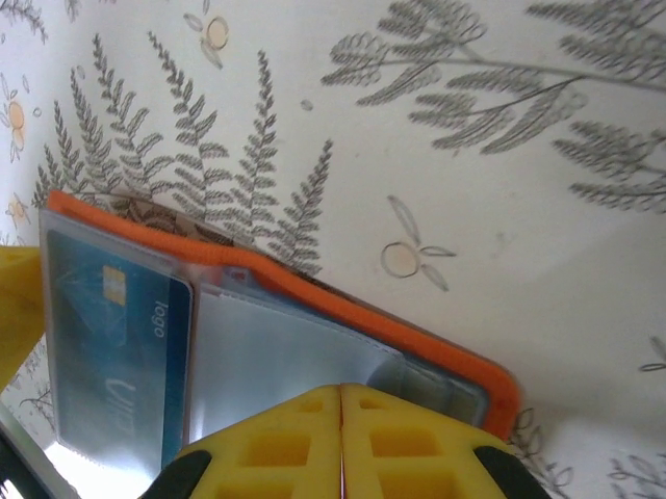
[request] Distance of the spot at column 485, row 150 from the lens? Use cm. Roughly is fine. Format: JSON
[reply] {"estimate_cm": 7}
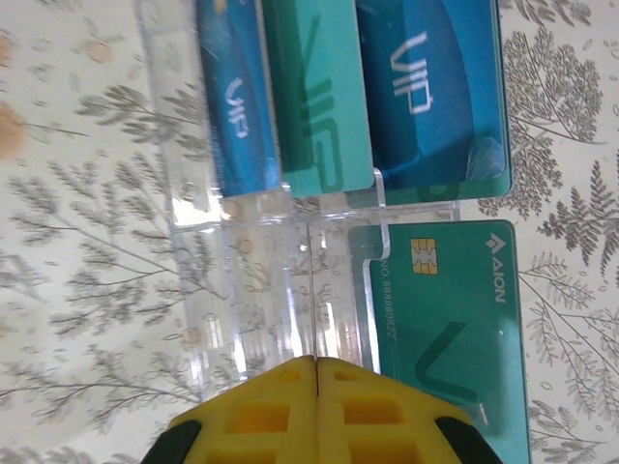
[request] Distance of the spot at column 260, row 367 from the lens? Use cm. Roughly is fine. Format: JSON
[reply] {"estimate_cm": 20}
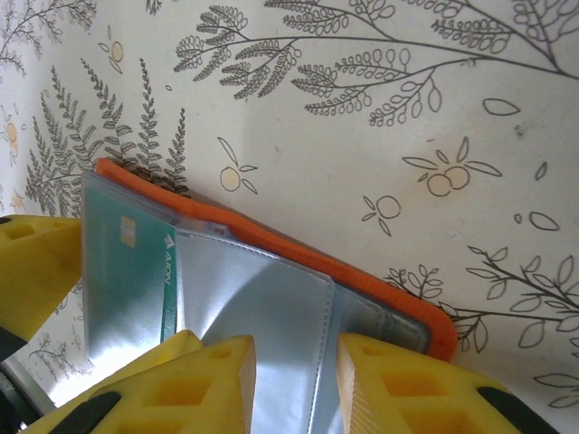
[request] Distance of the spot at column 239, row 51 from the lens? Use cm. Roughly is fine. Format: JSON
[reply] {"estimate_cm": 10}
